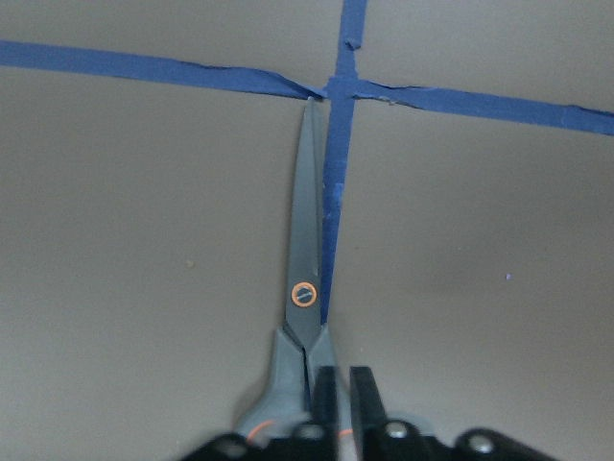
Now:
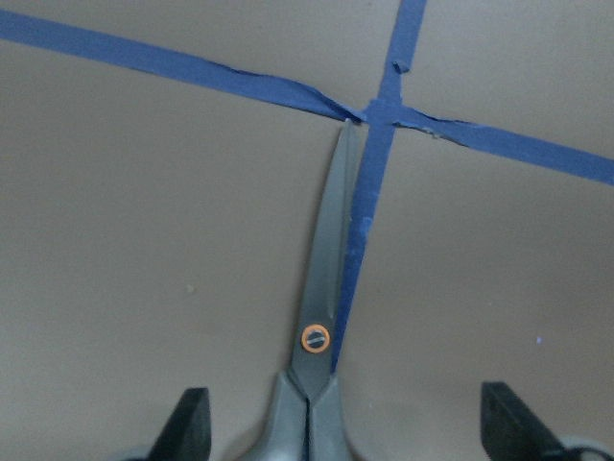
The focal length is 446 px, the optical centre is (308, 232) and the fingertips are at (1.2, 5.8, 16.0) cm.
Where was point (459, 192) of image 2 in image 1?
[419, 151]
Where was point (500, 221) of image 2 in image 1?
[460, 173]
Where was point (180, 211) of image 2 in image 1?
[172, 197]
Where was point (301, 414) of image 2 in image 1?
[299, 362]
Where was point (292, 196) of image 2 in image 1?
[269, 172]
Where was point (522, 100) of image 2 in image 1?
[468, 60]
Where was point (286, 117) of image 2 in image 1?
[255, 103]
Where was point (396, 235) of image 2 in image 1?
[367, 197]
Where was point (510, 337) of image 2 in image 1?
[481, 276]
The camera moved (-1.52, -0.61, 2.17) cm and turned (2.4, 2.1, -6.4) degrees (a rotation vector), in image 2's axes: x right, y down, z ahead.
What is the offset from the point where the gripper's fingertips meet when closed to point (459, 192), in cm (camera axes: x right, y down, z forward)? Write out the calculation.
In image 1: (419, 151)
Lens distortion: small
Without the rotation = (419, 151) rotated by (-2.4, -2.1, 6.4) degrees = (408, 182)
Shift in x = 408 − 459 = -51 px
Pixels from centre = 408 − 308 = 100 px
Depth = (focal length × move right − pixels from centre × move ahead) ÷ shift = (446 × (-1.52) − 100 × 2.17) ÷ (-51) = (-677.92 − 217) ÷ (-51) = -894.92 ÷ (-51) = 17.5 cm
Right of the camera = (x − centre x) × depth ÷ focal length = (459 − 308) × 17.5 ÷ 446 = 5.9 cm
Down from the camera = (y − centre y) × depth ÷ focal length = (192 − 232) × 17.5 ÷ 446 = -1.6 cm
Offset = (right, down, depth) − fingertips = (5.9, -1.6, 17.5) − (1.2, 5.8, 16.0) = (4.7, -7.4, 1.5) cm
Would the fingertips close on that exact spot? no
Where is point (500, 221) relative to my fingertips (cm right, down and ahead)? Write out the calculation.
In image 1: (460, 173)
Lens distortion: small
Without the rotation = (460, 173) rotated by (-2.4, -2.1, 6.4) degrees = (446, 209)
Shift in x = 446 − 500 = -54 px
Pixels from centre = 446 − 308 = 138 px
Depth = (focal length × move right − pixels from centre × move ahead) ÷ shift = (446 × (-1.52) − 138 × 2.17) ÷ (-54) = (-677.92 − 299.46) ÷ (-54) = -977.38 ÷ (-54) = 18.1 cm
Right of the camera = (x − centre x) × depth ÷ focal length = (500 − 308) × 18.1 ÷ 446 = 7.8 cm
Down from the camera = (y − centre y) × depth ÷ focal length = (221 − 232) × 18.1 ÷ 446 = -0.4 cm
Offset = (right, down, depth) − fingertips = (7.8, -0.4, 18.1) − (1.2, 5.8, 16.0) = (6.6, -6.2, 2.1) cm
Would the fingertips close on that exact spot? no
